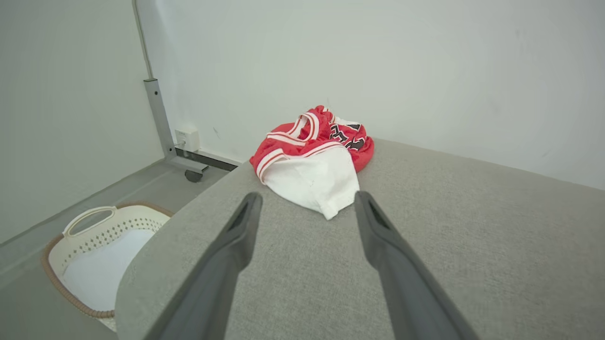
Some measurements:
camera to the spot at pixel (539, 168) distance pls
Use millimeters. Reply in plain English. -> 570 mm, roughly.
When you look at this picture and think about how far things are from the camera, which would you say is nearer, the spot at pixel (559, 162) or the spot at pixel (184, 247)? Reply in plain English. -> The spot at pixel (184, 247) is nearer.
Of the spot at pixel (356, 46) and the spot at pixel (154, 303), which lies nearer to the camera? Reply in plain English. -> The spot at pixel (154, 303) is nearer the lens.
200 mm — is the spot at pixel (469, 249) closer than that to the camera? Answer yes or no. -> No
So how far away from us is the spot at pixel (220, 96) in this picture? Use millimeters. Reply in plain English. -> I'd say 848 mm.
